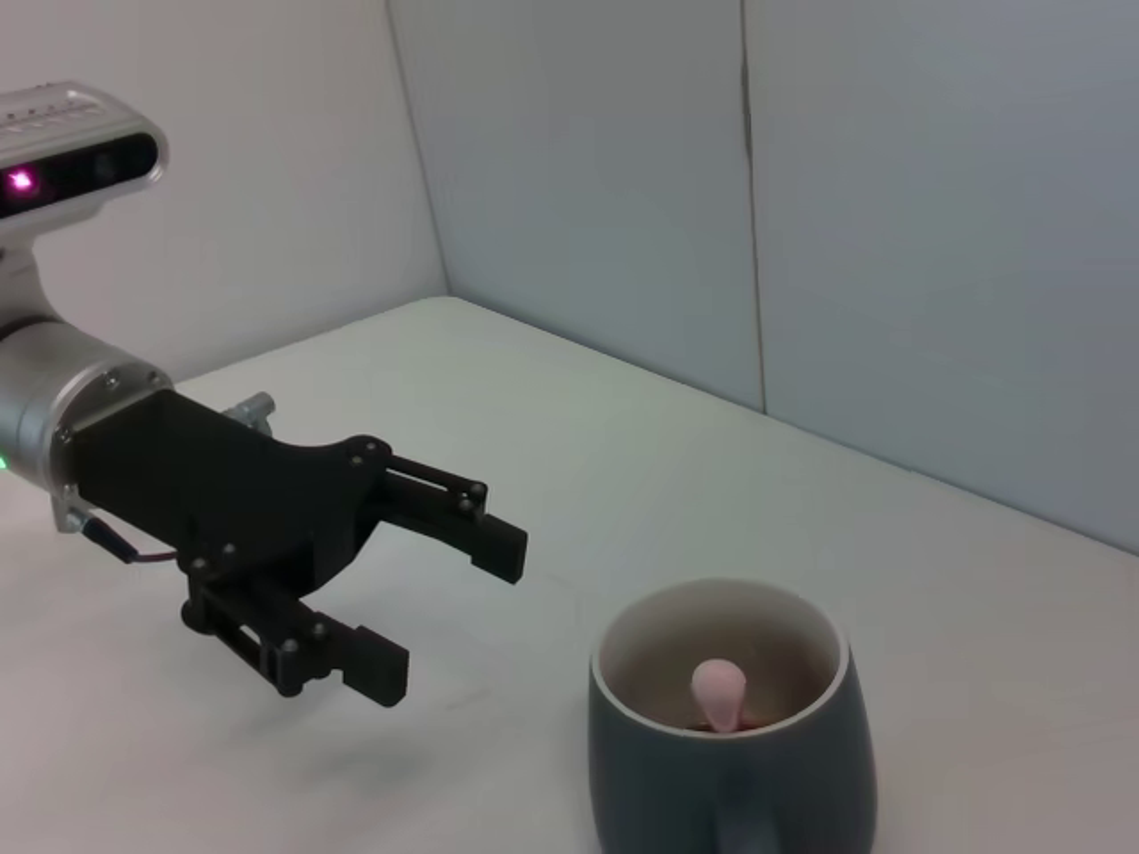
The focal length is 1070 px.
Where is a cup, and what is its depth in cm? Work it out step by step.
Location: (732, 735)
Opposite edges: (588, 716), (865, 716)
Span in the image = 865 − 588 = 277 px
Physical span ≈ 8.6 cm
Depth = focal length × physical span ÷ span in the image = 1070 × 8.6 ÷ 277 = 33.2 cm
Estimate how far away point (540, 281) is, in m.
0.799
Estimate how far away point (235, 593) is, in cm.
33.2
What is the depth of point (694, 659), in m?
0.368
